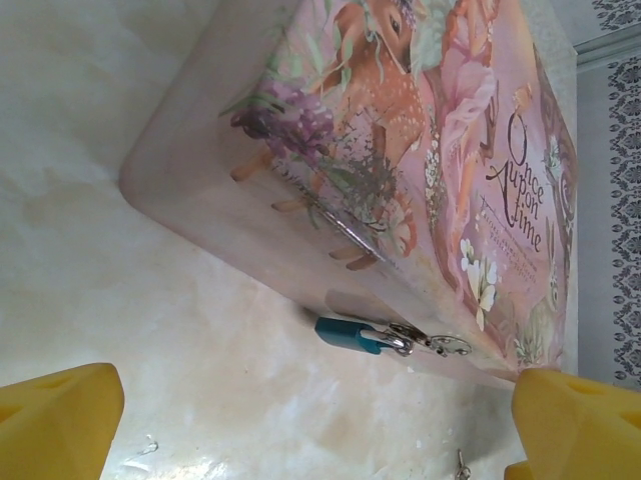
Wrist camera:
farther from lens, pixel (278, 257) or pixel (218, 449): pixel (218, 449)
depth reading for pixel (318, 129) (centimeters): 9
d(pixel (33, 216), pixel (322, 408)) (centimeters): 16
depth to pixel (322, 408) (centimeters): 21
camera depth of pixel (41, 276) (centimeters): 12
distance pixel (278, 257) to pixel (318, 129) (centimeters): 5
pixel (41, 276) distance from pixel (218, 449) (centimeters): 10
